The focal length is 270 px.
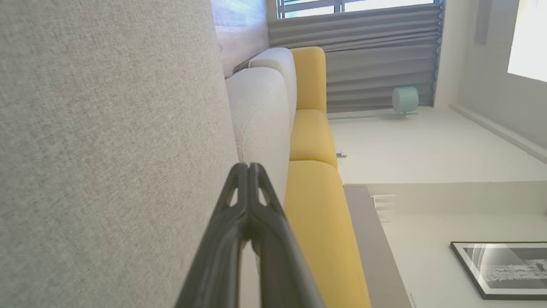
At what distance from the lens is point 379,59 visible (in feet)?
11.275

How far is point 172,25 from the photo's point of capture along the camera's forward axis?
22.9 centimetres

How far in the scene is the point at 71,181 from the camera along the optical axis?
0.123 m

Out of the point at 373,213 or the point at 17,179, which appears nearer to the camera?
the point at 17,179

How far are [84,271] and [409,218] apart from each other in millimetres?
2262

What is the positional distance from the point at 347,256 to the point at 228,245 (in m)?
1.069

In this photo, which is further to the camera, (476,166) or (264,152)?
(476,166)

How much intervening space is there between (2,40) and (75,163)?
61mm

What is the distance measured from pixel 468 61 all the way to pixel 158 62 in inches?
156.94

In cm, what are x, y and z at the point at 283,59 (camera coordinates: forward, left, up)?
(190.9, -7.2, 67.1)

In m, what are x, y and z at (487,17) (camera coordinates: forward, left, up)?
(2.878, -2.215, 1.419)

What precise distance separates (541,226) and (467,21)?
2.378 meters

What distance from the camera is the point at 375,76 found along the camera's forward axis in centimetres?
352.0

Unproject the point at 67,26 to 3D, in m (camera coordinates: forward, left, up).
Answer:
(0.123, 0.105, 0.065)

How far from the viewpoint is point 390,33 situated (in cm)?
332.2

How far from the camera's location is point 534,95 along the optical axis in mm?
2387

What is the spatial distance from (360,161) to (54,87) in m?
2.403

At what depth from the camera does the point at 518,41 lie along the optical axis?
8.063ft

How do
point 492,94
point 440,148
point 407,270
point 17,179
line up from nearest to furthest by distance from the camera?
1. point 17,179
2. point 407,270
3. point 440,148
4. point 492,94

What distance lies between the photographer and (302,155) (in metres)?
1.835

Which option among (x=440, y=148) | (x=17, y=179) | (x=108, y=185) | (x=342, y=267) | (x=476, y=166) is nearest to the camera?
(x=17, y=179)

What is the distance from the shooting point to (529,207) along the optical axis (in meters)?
1.977

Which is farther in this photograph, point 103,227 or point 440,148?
point 440,148
